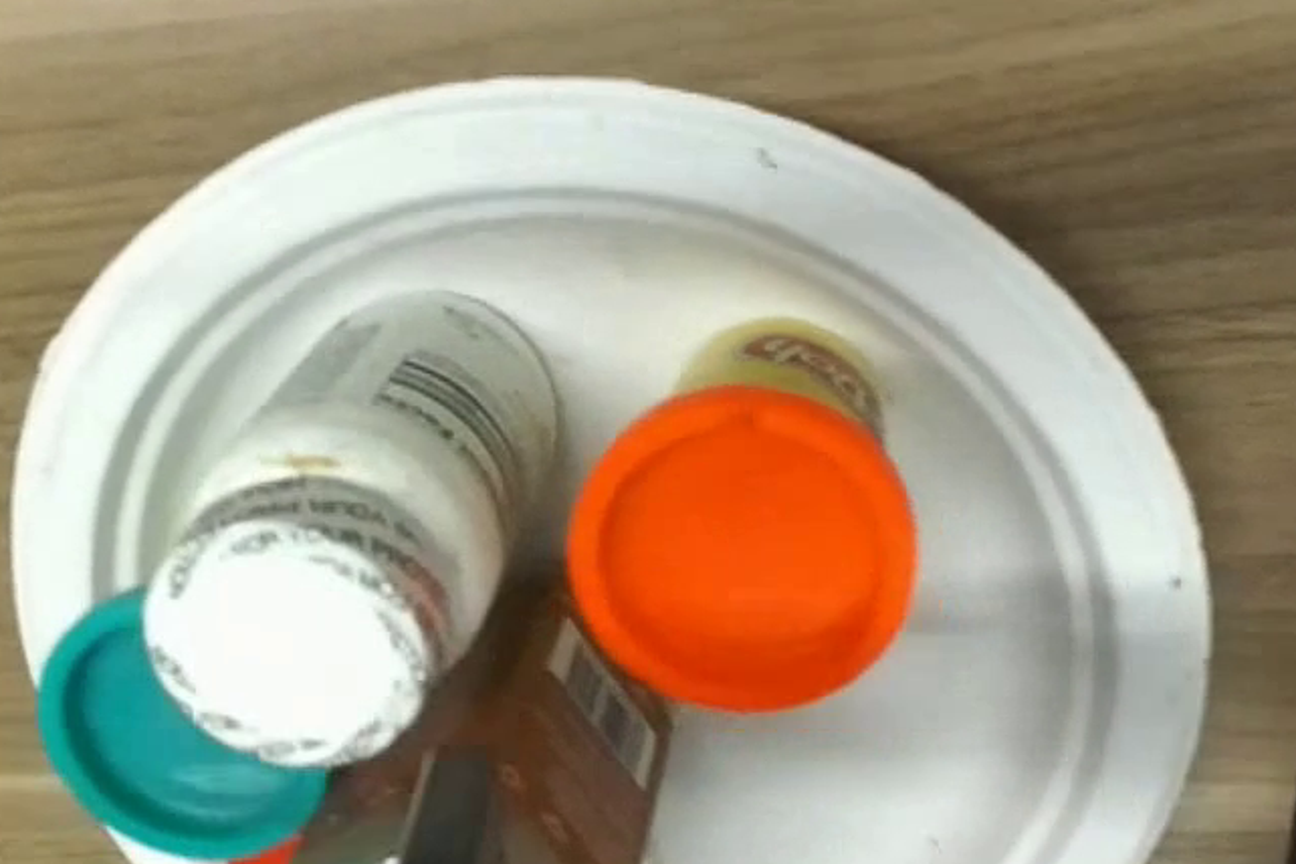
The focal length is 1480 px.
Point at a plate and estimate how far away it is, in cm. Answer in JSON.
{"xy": [907, 832], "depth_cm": 30.1}
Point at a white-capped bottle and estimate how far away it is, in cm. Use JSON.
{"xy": [324, 586], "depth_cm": 19.3}
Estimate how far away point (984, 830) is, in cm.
29.1
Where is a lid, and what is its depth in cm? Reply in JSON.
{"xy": [745, 505], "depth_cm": 21.4}
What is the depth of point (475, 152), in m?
0.226
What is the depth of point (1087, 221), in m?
0.238
